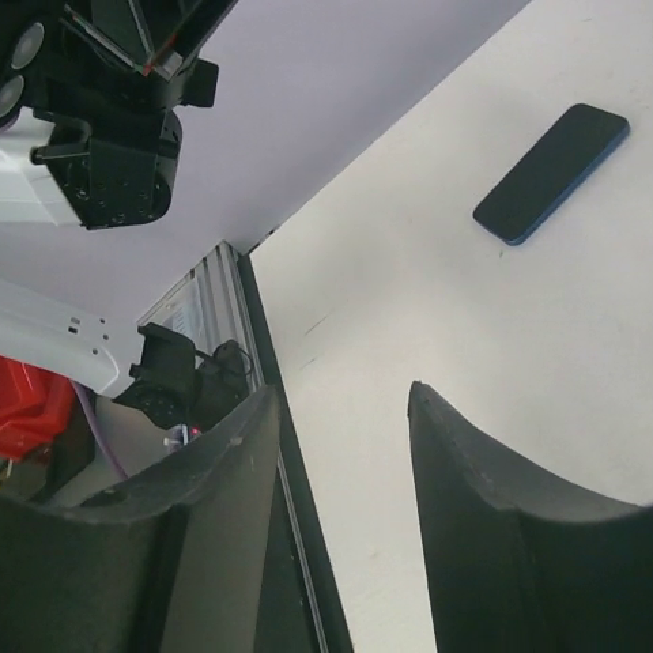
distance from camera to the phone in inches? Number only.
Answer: 18.9
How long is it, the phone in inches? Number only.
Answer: 5.7
